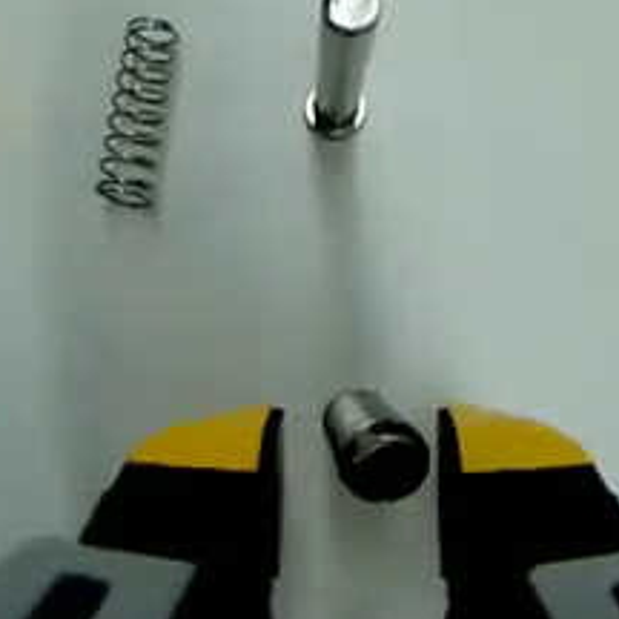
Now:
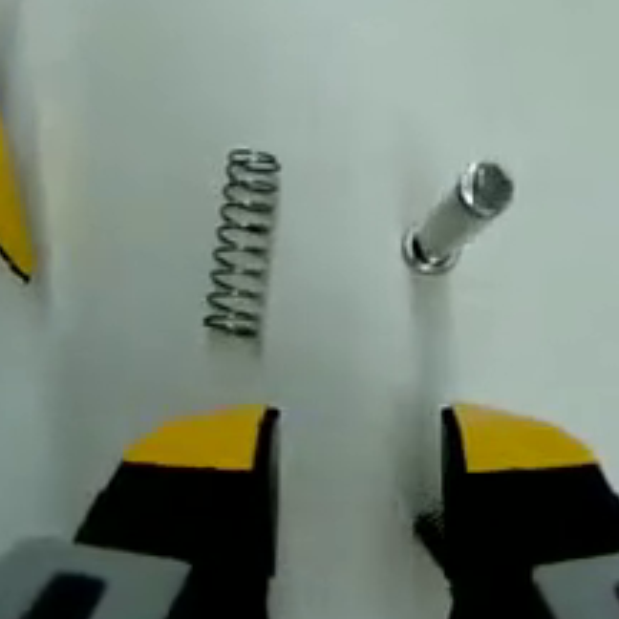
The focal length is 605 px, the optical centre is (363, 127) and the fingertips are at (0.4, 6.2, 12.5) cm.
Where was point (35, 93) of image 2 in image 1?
out of view
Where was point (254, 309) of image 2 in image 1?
[149, 178]
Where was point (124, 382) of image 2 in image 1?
[30, 264]
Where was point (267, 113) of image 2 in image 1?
[181, 1]
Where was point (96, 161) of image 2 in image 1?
[3, 55]
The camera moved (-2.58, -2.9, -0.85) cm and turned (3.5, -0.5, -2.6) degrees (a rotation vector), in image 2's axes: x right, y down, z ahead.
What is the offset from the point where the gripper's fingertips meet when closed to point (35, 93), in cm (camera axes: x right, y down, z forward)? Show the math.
Match in image 1: out of view, so can't triangulate
Estimated depth ≈ 18.1 cm
Right of the camera ≈ -10.9 cm
Down from the camera ≈ -1.1 cm
From the fingertips = (right, down, depth) − fingertips = (-10.9, -1.1, 18.1) − (0.4, 6.2, 12.5) = (-11.3, -7.3, 5.6) cm
If I closed now, would that point be between the fingertips? no
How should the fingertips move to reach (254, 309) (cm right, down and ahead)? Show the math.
Match in image 1: (149, 178)
Lens distortion: small
With the camera's turn undone = (149, 178) rotated by (-3.5, 0.5, 2.6) degrees = (151, 206)
Shift in x = 151 − 254 = -103 px
Pixels from centre = 151 − 363 = -212 px
Depth = (focal length × move right − pixels from centre × move ahead) / shift = (605 × (-2.58) − (-212) × (-0.85)) / (-103) = (-1560.9 − 180.2) / (-103) = -1741.1 / (-103) = 16.9 cm
Right of the camera ≈ -3.2 cm
Down from the camera ≈ 5.3 cm
From the fingertips = (right, down, depth) − fingertips = (-3.2, 5.3, 16.9) − (0.4, 6.2, 12.5) = (-3.6, -0.9, 4.4) cm
If I closed now, would that point be between the fingertips? no
